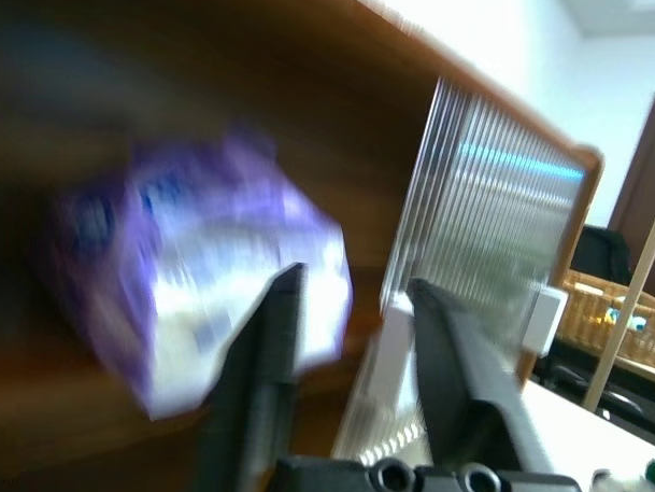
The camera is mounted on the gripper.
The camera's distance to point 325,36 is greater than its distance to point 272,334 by 5 inches.
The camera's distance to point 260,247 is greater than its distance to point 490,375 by 3 inches.
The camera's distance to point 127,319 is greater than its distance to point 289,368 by 3 inches.
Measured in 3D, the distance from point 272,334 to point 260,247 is 3 inches.
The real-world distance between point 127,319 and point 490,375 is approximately 4 inches.
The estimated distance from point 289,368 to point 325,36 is 7 inches.
